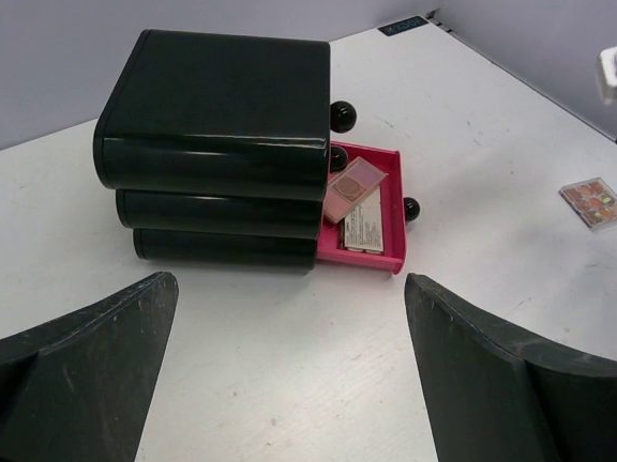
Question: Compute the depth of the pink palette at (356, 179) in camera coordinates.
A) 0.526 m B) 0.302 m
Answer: A

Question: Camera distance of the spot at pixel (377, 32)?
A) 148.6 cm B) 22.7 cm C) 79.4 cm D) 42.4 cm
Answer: C

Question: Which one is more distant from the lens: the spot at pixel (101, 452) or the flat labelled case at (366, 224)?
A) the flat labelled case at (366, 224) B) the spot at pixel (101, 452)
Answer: A

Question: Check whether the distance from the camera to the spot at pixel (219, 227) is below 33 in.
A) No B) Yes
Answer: B

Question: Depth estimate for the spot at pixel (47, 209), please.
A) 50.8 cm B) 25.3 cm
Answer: A

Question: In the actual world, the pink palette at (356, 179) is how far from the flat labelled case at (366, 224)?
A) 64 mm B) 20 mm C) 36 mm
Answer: A

